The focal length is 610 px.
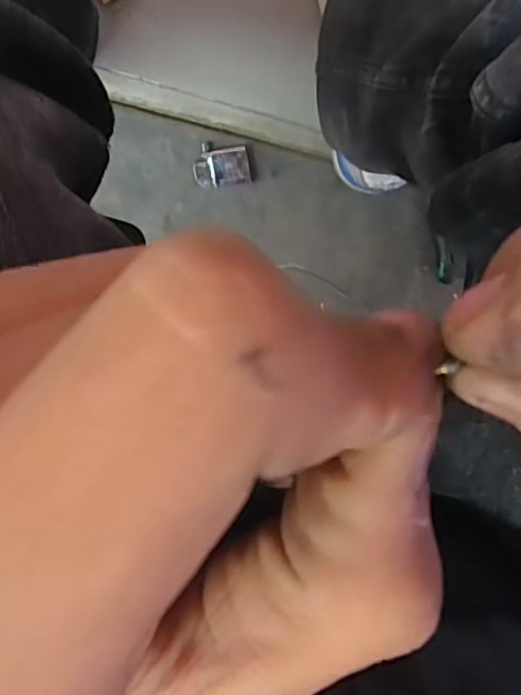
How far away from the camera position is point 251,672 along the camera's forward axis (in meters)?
0.077

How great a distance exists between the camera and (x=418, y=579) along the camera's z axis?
72 mm

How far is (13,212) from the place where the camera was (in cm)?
11.8

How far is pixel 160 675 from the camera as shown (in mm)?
77

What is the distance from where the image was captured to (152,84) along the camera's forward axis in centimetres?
56.7

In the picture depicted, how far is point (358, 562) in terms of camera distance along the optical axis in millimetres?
71

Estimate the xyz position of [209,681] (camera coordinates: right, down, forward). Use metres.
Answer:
(-0.006, 0.040, 0.078)

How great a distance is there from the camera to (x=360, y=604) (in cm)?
7.1

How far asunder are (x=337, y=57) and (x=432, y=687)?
0.390m

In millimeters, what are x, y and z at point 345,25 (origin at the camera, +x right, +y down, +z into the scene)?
(60, -227, 405)

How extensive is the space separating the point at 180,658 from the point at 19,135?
103 mm

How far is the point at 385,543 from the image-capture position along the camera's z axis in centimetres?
7.0

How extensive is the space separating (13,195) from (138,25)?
51.2 cm

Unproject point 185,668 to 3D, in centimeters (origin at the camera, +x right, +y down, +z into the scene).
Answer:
(-0.9, 3.9, 7.8)

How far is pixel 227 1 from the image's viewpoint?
1.822ft
